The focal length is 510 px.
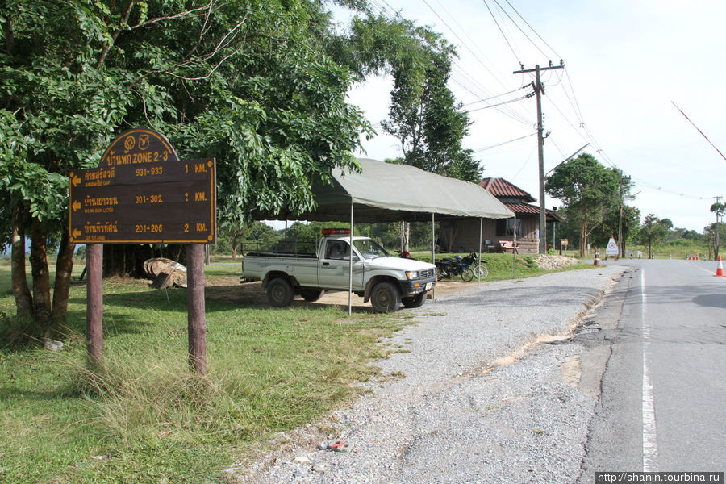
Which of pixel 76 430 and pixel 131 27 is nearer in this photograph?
pixel 76 430

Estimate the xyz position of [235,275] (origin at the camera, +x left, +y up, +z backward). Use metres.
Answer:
(5.63, -1.47, -22.39)

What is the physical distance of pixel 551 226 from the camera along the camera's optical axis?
2574 inches

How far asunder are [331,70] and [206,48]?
240 cm

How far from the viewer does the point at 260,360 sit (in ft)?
22.0

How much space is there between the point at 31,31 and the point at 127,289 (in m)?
10.4

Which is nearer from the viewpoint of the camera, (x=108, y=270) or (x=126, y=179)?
(x=126, y=179)

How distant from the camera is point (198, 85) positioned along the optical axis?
9344 mm

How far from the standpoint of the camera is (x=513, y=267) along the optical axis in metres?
23.0

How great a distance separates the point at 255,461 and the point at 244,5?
27.2 feet

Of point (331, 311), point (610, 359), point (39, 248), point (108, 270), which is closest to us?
point (610, 359)

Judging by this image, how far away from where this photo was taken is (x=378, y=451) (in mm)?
4090

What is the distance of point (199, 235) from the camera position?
17.0ft

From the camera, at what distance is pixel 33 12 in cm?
721

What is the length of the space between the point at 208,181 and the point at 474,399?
11.6 feet

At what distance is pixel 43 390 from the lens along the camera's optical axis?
5875mm

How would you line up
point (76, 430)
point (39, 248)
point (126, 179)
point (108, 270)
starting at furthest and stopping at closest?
point (108, 270), point (39, 248), point (126, 179), point (76, 430)

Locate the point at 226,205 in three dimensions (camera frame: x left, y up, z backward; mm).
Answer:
(2137, 574, -7949)

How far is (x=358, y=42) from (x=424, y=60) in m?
4.08

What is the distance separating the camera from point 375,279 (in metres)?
11.9

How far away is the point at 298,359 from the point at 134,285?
13.1 m

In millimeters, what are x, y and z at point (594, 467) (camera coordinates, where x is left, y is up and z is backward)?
(-1659, -1612, -3637)

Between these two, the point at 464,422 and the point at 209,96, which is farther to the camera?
the point at 209,96
